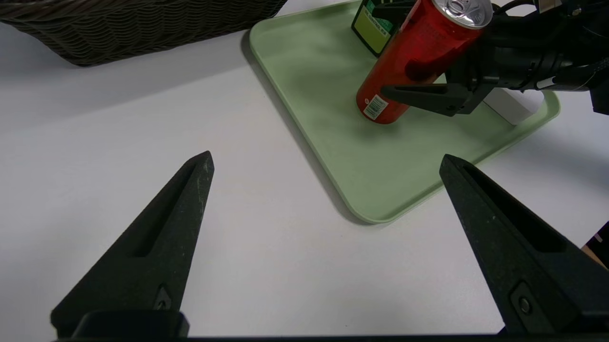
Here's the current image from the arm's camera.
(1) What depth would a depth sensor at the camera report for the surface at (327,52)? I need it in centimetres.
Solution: approx. 37.7 cm
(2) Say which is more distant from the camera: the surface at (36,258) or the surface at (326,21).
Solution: the surface at (326,21)
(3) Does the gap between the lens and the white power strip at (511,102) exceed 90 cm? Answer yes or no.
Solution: no
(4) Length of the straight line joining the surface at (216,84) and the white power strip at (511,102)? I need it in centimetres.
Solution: approx. 36.0 cm
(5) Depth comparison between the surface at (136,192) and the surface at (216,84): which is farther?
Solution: the surface at (216,84)
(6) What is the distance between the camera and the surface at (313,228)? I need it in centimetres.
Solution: approx. 28.8 cm
